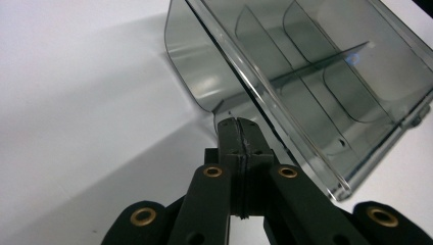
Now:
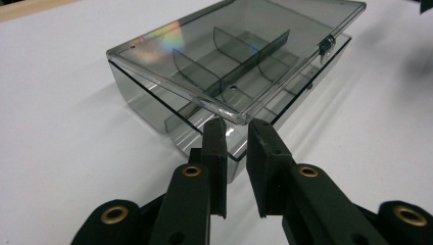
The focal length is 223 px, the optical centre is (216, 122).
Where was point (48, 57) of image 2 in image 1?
out of view
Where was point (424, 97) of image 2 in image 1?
out of view
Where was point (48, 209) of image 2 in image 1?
[139, 194]
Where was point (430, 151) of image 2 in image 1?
out of view
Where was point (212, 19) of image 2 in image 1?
out of view
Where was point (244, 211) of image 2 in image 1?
hidden
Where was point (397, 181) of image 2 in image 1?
out of view
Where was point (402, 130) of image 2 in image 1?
out of view
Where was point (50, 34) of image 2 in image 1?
out of view
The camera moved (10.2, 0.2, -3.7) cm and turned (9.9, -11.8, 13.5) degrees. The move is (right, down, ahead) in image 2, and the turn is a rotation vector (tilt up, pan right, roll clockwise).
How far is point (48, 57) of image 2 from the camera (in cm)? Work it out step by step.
In image 1: out of view, so can't triangulate
Depth ≈ 22.9 cm
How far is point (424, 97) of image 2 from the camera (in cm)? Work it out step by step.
In image 1: out of view, so can't triangulate
Depth ≈ 23.4 cm
